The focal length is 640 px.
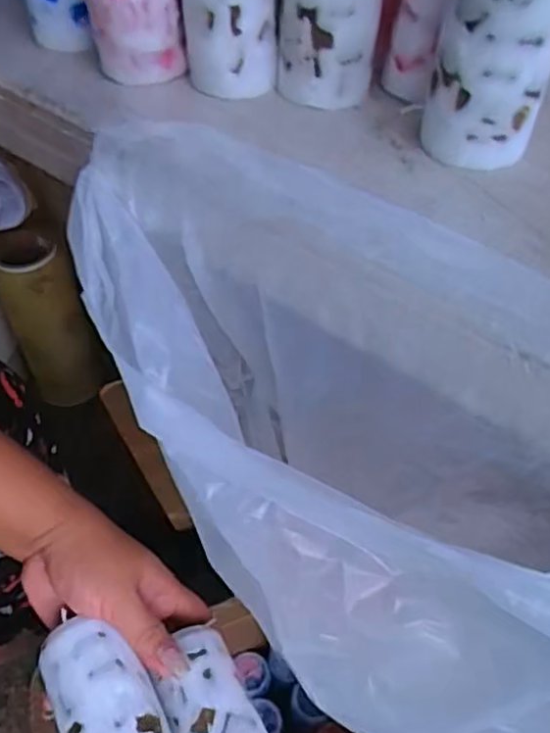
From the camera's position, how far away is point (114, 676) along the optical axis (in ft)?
1.11

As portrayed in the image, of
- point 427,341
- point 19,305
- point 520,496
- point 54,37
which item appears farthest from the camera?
point 19,305

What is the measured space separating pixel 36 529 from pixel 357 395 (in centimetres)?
20.1

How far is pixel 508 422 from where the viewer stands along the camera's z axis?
0.26 m

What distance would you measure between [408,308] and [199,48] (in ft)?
0.62

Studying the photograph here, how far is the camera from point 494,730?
276mm

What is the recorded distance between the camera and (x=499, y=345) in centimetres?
24.6

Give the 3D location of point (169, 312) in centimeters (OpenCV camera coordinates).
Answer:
(-5.1, -2.6, 30.9)

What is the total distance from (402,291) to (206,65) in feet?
0.58

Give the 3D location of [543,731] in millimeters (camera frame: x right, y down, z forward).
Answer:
(109, 148, 264)

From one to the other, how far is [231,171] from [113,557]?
0.23m

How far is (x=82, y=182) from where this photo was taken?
335 mm

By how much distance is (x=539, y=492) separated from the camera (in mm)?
280

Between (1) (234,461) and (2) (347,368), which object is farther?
(2) (347,368)

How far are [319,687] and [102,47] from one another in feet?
1.17

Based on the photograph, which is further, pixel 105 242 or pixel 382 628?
pixel 105 242

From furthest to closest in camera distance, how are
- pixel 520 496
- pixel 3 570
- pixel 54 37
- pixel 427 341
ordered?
pixel 3 570, pixel 54 37, pixel 520 496, pixel 427 341

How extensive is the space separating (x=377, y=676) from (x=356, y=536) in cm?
7.3

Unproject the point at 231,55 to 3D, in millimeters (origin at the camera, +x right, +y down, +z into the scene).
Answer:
(-23, -164, 334)

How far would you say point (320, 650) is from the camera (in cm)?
29.3

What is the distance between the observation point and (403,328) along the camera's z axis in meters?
0.27

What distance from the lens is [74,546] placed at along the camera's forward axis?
37.1 cm

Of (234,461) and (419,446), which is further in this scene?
(419,446)
